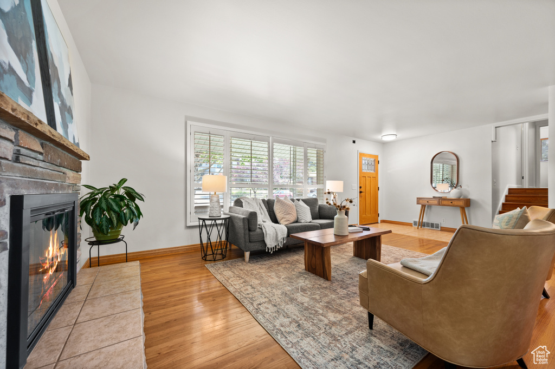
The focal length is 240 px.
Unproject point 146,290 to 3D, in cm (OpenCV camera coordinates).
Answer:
(-133, 108, 249)

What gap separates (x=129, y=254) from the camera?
11.5 feet

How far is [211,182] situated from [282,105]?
1.79 m

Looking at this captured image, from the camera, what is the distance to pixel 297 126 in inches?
217

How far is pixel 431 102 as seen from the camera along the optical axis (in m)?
3.99

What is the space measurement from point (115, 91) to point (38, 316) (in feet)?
10.6

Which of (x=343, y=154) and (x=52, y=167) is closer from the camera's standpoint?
(x=52, y=167)

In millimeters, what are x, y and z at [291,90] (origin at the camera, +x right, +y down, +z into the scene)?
(207, -1355, 3525)

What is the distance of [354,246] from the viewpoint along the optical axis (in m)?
3.71

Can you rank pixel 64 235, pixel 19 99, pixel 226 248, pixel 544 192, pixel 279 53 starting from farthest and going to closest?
pixel 544 192 → pixel 226 248 → pixel 279 53 → pixel 64 235 → pixel 19 99

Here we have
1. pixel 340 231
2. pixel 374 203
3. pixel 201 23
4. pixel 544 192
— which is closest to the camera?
pixel 201 23

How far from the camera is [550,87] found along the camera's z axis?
333 cm

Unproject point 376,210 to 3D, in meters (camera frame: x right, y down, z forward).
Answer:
(2.94, 0.76, 7.26)

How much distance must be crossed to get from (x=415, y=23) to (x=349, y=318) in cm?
251

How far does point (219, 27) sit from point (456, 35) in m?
2.15

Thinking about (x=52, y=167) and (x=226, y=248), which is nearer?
(x=52, y=167)

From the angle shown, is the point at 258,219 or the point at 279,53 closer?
the point at 279,53

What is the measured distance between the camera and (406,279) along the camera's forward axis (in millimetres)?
1381

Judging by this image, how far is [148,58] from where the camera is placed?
267 centimetres

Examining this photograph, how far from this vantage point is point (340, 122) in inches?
205

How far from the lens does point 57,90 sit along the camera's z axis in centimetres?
173

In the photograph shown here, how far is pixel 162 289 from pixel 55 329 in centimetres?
127

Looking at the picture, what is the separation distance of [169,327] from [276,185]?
11.5 ft
